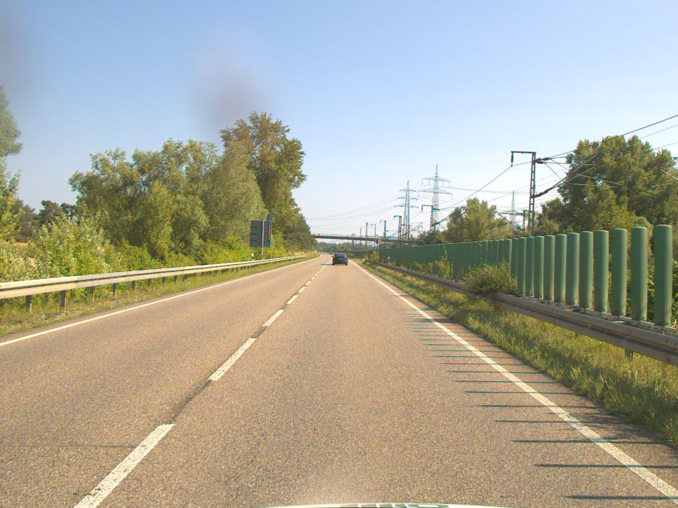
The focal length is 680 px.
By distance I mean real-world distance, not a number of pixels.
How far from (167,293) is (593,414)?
62.0ft

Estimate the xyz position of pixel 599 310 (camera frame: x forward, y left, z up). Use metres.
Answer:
(10.41, -4.01, -0.82)

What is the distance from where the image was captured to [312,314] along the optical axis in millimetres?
16858

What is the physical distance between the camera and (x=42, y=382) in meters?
7.78

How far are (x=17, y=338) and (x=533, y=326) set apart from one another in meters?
9.13

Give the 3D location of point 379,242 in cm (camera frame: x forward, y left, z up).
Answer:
(6890, -411, 113)

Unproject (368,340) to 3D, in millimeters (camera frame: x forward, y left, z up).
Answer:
(11935, -516, -1448)

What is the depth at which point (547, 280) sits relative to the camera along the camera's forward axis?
13060mm

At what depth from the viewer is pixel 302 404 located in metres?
6.99

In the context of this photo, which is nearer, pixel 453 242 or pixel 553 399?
pixel 553 399

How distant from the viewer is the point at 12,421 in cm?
614

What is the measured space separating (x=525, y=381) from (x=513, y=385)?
34cm

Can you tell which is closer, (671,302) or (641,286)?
(671,302)

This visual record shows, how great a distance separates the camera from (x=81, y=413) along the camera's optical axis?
254 inches

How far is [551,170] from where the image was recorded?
147 ft

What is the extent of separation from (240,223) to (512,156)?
99.0 ft

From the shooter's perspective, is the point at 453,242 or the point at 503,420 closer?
the point at 503,420

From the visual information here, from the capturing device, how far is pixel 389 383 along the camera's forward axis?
8082 mm

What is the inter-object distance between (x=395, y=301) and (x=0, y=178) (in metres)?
11.6

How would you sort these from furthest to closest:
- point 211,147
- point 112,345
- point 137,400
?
point 211,147
point 112,345
point 137,400

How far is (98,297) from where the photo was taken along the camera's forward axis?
20.7 metres

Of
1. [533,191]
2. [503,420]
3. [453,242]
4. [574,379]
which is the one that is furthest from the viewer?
[533,191]

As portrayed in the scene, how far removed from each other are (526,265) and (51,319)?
10.1m
